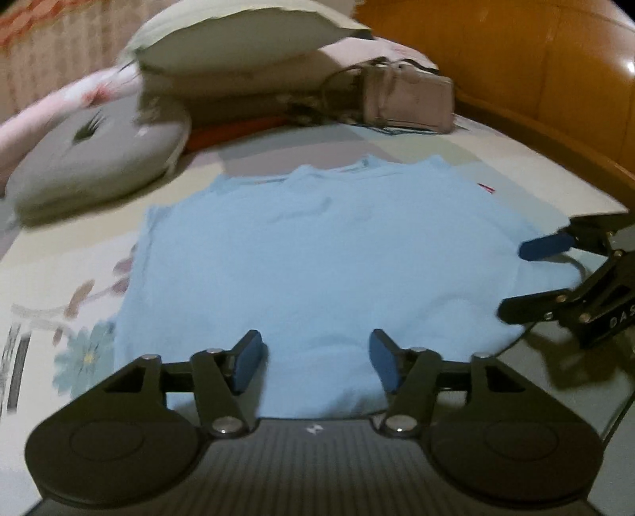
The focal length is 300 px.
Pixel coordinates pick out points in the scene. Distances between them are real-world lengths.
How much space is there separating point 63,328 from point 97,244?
0.369 ft

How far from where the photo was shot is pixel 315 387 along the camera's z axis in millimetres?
141

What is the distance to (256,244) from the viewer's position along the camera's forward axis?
237 millimetres

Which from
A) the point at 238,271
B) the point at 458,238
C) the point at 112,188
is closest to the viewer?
the point at 238,271

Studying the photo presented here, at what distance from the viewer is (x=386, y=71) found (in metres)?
0.482

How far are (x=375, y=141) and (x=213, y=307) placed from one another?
0.398 m

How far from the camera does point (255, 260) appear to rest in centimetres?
22.3

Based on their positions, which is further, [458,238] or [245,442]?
[458,238]

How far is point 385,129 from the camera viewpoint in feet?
1.689

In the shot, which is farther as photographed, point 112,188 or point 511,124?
point 511,124

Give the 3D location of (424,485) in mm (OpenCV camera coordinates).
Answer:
(20, 40, 41)

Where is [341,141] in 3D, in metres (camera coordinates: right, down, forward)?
(0.044, -0.201, 0.445)

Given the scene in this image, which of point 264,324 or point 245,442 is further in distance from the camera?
point 264,324

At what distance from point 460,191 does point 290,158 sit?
0.735 feet

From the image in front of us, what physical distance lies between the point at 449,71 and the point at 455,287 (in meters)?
0.922

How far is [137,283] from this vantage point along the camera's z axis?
0.637 feet

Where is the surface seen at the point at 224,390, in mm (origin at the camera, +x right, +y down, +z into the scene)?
(-25, 34, 74)

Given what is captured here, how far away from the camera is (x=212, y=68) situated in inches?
16.81

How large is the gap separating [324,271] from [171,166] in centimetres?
27.9

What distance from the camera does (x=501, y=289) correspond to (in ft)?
0.633

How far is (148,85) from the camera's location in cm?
42.8

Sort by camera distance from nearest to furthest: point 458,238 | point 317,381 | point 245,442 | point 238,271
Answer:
point 245,442 → point 317,381 → point 238,271 → point 458,238

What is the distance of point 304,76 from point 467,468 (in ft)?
2.205
